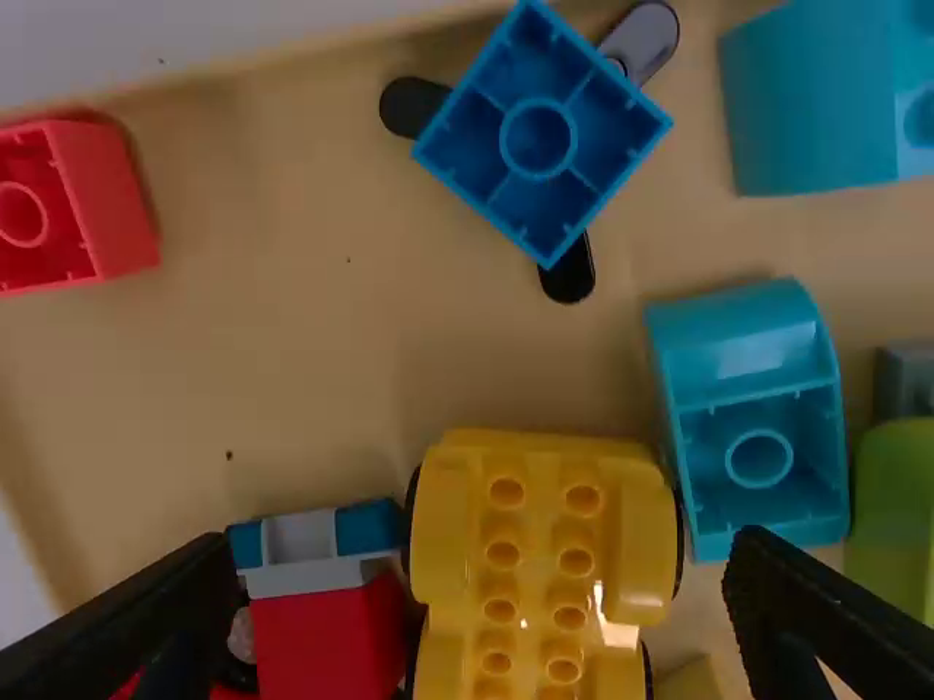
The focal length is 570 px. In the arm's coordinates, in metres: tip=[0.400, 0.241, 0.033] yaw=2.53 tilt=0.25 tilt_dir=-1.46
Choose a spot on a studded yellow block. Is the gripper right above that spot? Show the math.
Studded yellow block: at (546, 554)
Going straight down, the gripper lands at: (503, 483)
Offset right in the image ≈ 0.010 m
Offset up in the image ≈ -0.015 m
Image right, in the arm's axes = (cos(yaw), sin(yaw)) = (cos(2.53), sin(2.53)) = (-0.819, 0.574)
Image up, in the arm's axes = (-sin(yaw), cos(yaw)) = (-0.574, -0.819)
Move = offset right · image right + offset up · image up = 0.010 · (-0.819, 0.574) + (-0.015) · (-0.574, -0.819) = (0.000, 0.018) m
New position = tip + move = (0.400, 0.241) + (0.000, 0.018) = (0.400, 0.259) m
Distance to move = √(0.000² + 0.018²) = 0.018 m
Lined up (within 0.02 m)? 0.018 < 0.02, so yes
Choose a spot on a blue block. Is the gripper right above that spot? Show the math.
Blue block: at (543, 130)
Going straight down, the gripper lands at: (503, 483)
Offset right in the image ≈ 0.007 m
Offset up in the image ≈ 0.071 m
Image right, in the arm's axes = (cos(yaw), sin(yaw)) = (cos(2.53), sin(2.53)) = (-0.819, 0.574)
Image up, in the arm's axes = (-sin(yaw), cos(yaw)) = (-0.574, -0.819)
Move = offset right · image right + offset up · image up = 0.007 · (-0.819, 0.574) + 0.071 · (-0.574, -0.819) = (-0.046, -0.054) m
New position = tip + move = (0.400, 0.241) + (-0.046, -0.054) = (0.354, 0.187) m
Distance to move = √((-0.046)² + (-0.054)²) = 0.071 m
Lined up (within 0.02 m)? 0.071 ≥ 0.02, so no
